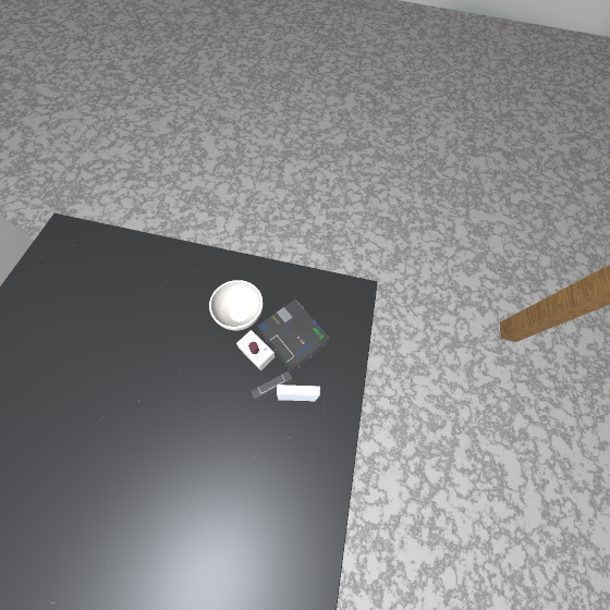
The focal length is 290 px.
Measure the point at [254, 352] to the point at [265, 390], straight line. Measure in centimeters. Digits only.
7.6
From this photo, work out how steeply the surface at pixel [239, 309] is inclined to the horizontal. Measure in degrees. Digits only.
1
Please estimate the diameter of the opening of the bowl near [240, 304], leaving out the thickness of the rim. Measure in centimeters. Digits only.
10.5
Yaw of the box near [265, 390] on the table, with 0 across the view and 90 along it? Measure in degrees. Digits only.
28
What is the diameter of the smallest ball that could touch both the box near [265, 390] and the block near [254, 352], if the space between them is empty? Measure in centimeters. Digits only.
3.4
